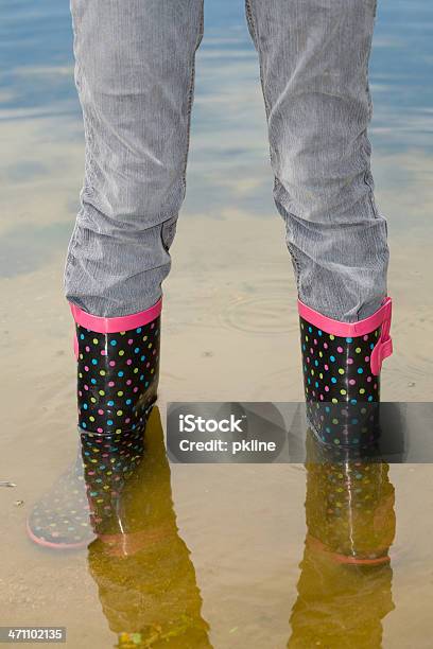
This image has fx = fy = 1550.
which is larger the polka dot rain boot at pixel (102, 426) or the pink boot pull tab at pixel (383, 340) polka dot rain boot
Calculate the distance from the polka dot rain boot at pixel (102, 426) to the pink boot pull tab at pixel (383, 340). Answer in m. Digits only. 0.43
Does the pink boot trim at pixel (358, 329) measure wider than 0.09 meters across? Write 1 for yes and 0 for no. 1
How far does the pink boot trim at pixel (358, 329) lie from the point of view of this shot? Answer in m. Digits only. 2.20
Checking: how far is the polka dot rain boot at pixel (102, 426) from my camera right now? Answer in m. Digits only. 2.27
